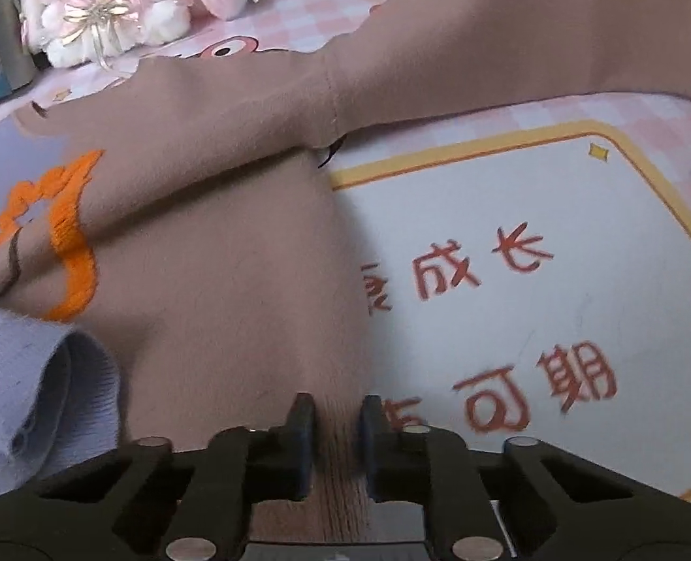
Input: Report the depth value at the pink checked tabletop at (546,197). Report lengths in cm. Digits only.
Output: 21.9
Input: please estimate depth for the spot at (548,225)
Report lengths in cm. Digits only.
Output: 20.9
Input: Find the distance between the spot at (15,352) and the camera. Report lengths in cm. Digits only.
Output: 14.0
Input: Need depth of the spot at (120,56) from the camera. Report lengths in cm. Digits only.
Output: 38.7
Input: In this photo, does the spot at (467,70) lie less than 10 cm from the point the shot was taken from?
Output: Nope.
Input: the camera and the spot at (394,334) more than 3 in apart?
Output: Yep.
